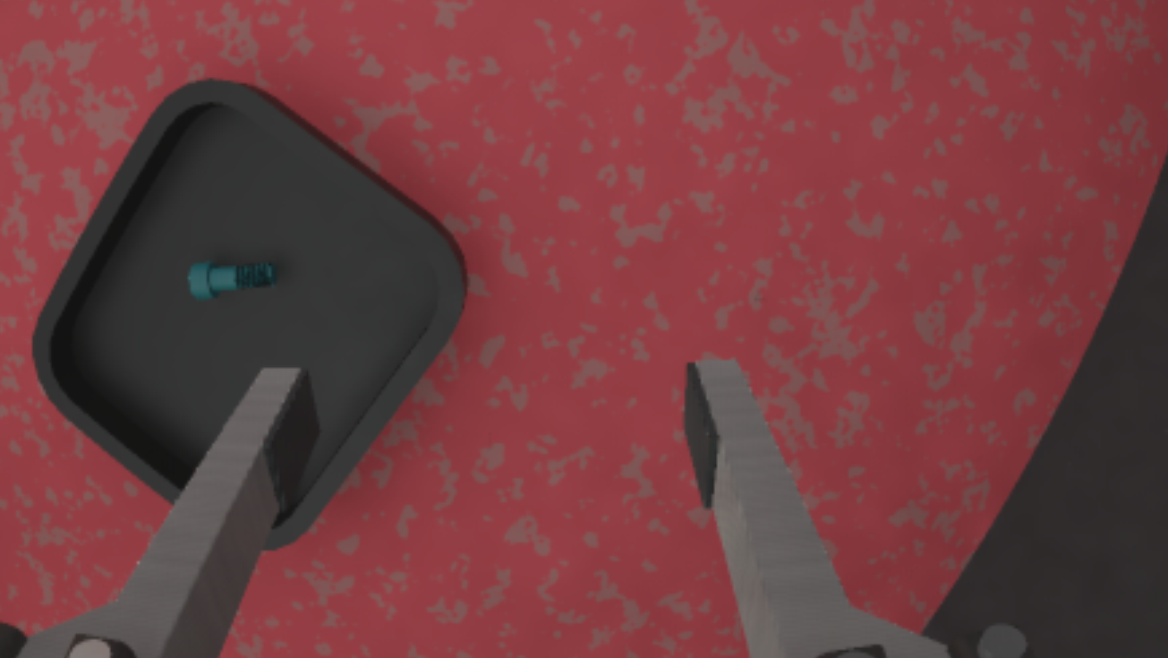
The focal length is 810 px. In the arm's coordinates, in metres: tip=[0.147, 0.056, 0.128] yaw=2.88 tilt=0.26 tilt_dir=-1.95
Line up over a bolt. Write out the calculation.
Bolt: pixel (229, 277)
Going straight down, the gripper lands at: (513, 258)
Error right in the image ≈ -0.096 m
Error up in the image ≈ -0.003 m
Image right, in the arm's axes = (cos(yaw), sin(yaw)) = (cos(2.88), sin(2.88)) = (-0.966, 0.259)
Image up, in the arm's axes = (-sin(yaw), cos(yaw)) = (-0.259, -0.966)
Move = error right * image right + error up * image up = -0.096 * (-0.966, 0.259) + (-0.003) * (-0.259, -0.966) = (0.094, -0.022) m
Target = tip + move = (0.147, 0.056) + (0.094, -0.022) = (0.241, 0.034) m
Length of the move = sqrt(0.094^2 + (-0.022)^2) = 0.097 m
Lined up before the move (within 0.02 m)? 0.097 >= 0.02, so no
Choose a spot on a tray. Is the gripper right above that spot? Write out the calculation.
Tray: pixel (205, 353)
Going straight down, the gripper lands at: (513, 258)
Error right in the image ≈ -0.112 m
Error up in the image ≈ -0.031 m
Image right, in the arm's axes = (cos(yaw), sin(yaw)) = (cos(2.88), sin(2.88)) = (-0.966, 0.259)
Image up, in the arm's axes = (-sin(yaw), cos(yaw)) = (-0.259, -0.966)
Move = error right * image right + error up * image up = -0.112 * (-0.966, 0.259) + (-0.031) * (-0.259, -0.966) = (0.116, 0.001) m
Target = tip + move = (0.147, 0.056) + (0.116, 0.001) = (0.263, 0.057) m
Length of the move = sqrt(0.116^2 + 0.001^2) = 0.116 m
Lined up (within 0.02 m)? 0.116 >= 0.02, so no
